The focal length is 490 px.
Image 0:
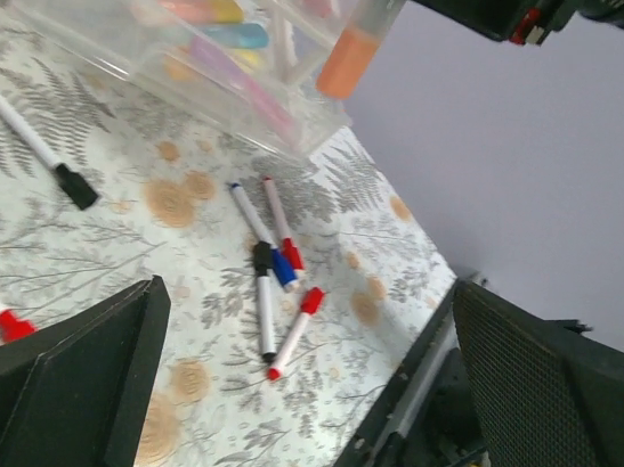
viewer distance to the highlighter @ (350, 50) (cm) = 28.4
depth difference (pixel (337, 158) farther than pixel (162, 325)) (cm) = 48.2
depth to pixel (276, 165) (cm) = 52.5
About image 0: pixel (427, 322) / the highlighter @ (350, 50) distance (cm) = 37.1
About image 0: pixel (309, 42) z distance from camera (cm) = 43.6
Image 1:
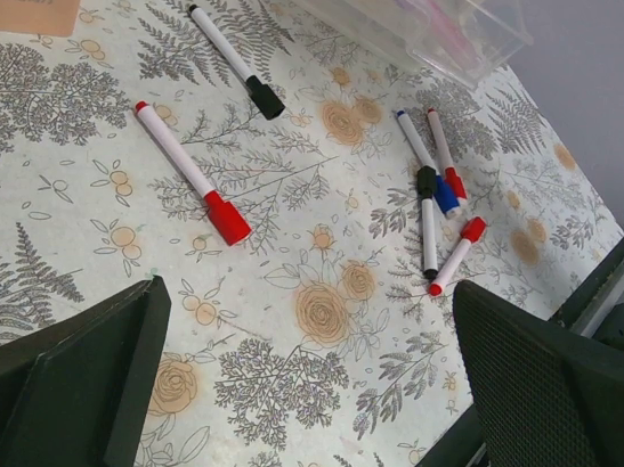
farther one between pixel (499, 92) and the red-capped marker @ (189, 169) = pixel (499, 92)
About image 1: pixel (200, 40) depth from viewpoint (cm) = 36.2
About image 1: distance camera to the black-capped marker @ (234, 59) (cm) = 36.1
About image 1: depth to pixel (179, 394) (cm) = 24.5
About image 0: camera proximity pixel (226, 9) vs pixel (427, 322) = pixel (226, 9)
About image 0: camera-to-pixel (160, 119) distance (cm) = 43.4
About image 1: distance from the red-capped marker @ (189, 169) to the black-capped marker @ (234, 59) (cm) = 11.3
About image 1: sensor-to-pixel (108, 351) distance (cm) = 10.6
